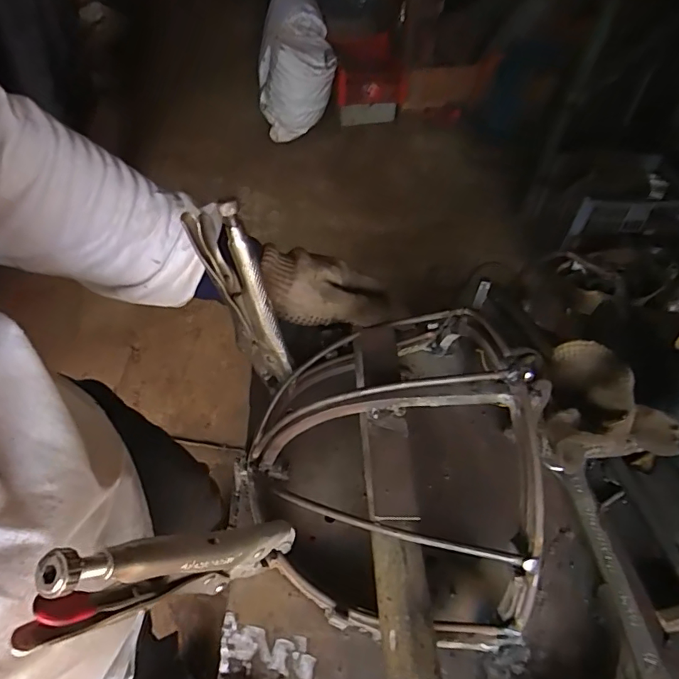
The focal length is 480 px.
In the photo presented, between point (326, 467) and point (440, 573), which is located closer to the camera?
point (440, 573)

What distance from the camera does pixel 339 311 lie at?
0.41 m

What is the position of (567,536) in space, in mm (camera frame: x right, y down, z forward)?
(175, 151, 370)

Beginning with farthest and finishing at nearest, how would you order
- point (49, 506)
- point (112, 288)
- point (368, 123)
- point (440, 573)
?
point (368, 123)
point (112, 288)
point (440, 573)
point (49, 506)

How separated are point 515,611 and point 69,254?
1.203 ft

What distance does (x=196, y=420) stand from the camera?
128.2 cm

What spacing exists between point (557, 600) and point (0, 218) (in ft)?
1.46

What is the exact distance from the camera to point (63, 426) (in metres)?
0.24

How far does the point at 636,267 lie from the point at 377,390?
1373 mm

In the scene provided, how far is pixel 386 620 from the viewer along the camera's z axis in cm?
28.7

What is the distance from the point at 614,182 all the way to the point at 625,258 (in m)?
0.36

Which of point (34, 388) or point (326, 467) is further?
point (326, 467)

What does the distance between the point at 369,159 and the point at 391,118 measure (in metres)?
0.20

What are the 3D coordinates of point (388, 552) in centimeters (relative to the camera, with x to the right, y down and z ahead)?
(3.1, 13.7, 31.0)

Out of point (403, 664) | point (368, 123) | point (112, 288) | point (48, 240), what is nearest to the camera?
point (403, 664)

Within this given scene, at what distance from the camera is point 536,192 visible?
1.81 metres

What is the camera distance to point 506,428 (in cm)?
41.8

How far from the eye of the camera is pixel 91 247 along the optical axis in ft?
1.10

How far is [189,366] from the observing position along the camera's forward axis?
1.51 metres

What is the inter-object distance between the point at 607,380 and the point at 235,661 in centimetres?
34.4

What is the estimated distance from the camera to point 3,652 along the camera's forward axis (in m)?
0.20

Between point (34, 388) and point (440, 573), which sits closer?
point (34, 388)

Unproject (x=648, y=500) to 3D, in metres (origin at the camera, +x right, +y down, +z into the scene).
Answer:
(0.257, 0.134, 0.403)
